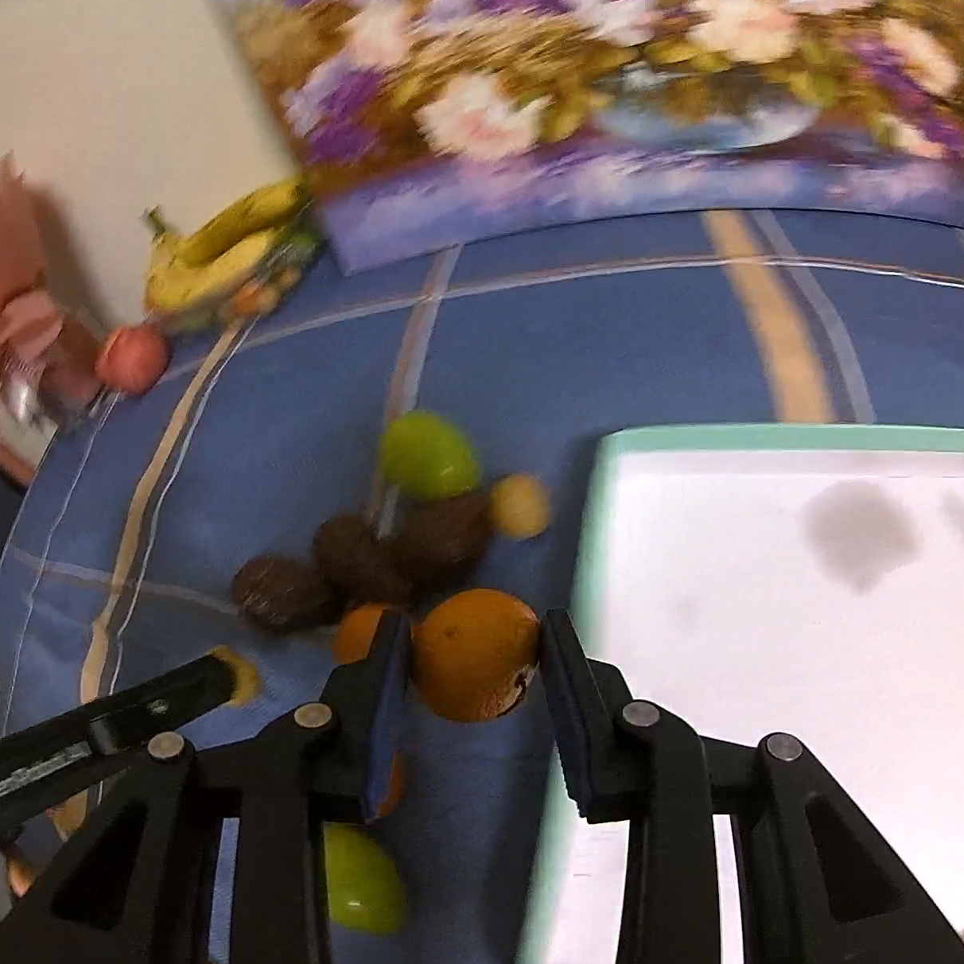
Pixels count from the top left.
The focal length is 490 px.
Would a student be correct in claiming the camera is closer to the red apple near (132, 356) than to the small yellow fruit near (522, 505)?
No
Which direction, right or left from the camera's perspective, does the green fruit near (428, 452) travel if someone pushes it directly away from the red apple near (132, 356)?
Right
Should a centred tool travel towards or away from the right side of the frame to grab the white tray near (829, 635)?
Towards
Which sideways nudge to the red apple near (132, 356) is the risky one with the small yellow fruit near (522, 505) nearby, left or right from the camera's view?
Right
